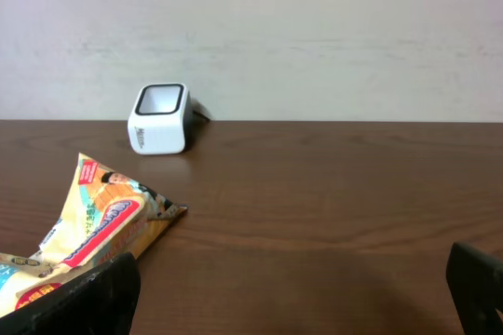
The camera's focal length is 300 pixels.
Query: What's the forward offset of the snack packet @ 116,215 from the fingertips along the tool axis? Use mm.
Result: roughly 169 mm
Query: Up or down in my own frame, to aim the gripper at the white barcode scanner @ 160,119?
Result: down
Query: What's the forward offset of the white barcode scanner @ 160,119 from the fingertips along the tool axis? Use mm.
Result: roughly 380 mm
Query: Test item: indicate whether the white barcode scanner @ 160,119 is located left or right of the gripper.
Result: left
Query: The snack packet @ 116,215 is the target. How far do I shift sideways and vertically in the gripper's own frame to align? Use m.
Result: left: 0.16 m, then down: 0.09 m
